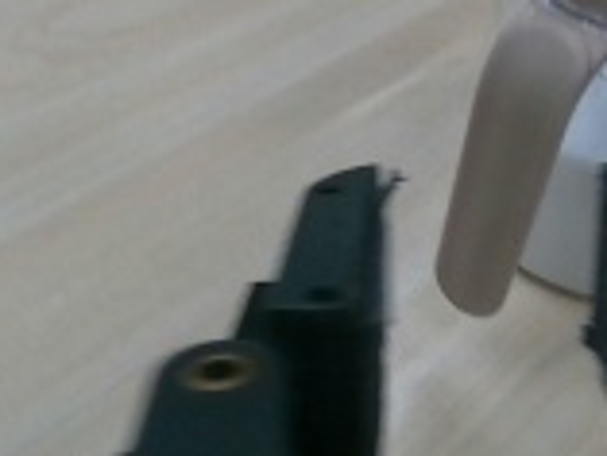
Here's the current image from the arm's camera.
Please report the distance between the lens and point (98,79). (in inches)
Estimated at 10.4 in.

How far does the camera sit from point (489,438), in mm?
The depth is 186 mm.

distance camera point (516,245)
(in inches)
Point (516,245) sits about 6.4 in away.

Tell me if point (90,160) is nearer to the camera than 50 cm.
yes

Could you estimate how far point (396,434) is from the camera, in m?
Maybe 0.187 m.

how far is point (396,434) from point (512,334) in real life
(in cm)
approx 4.0 cm

